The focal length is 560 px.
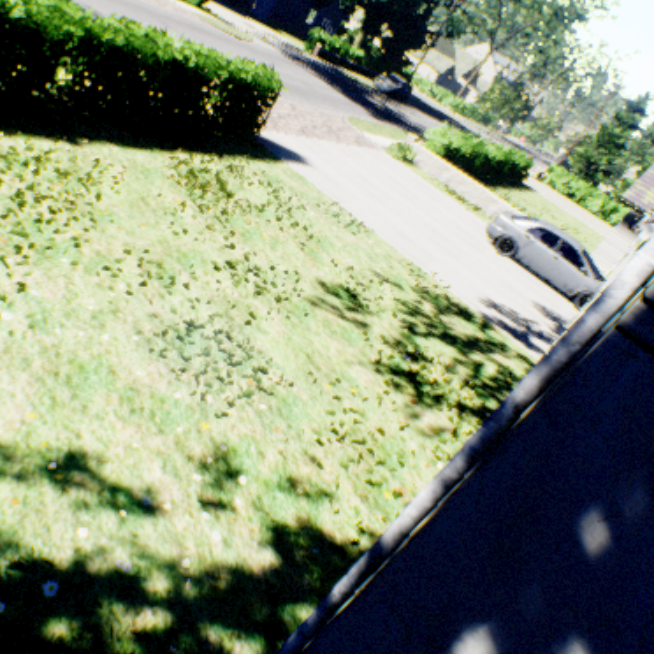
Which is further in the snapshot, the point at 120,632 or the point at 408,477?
the point at 408,477

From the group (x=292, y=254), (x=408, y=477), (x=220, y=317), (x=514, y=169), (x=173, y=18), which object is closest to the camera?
(x=408, y=477)

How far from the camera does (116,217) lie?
8184mm

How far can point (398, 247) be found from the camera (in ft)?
46.5

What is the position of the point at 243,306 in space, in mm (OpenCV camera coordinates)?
(-1235, -322, 8128)

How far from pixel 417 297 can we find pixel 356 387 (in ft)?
14.9

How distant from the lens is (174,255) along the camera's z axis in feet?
26.9

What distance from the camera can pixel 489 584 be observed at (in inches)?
128

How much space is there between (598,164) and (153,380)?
7042 cm

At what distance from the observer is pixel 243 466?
5.79m

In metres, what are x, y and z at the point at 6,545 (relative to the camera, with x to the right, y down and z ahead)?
(-2.28, 1.53, 3.99)

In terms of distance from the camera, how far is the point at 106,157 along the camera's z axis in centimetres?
957

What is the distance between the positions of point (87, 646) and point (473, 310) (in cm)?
1102

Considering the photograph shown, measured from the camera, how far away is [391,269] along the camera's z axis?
12.6 meters

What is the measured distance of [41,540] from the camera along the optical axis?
416cm

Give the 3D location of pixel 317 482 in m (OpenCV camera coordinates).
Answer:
(-0.13, 1.62, 6.20)

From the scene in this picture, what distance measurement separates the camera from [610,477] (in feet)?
9.28

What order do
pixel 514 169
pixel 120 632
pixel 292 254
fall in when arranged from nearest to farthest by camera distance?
pixel 120 632 → pixel 292 254 → pixel 514 169

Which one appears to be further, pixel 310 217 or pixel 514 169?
pixel 514 169

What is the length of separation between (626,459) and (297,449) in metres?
4.10

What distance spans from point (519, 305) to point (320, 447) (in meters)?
10.6

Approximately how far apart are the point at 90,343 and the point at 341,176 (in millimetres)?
12381

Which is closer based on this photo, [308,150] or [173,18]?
[308,150]
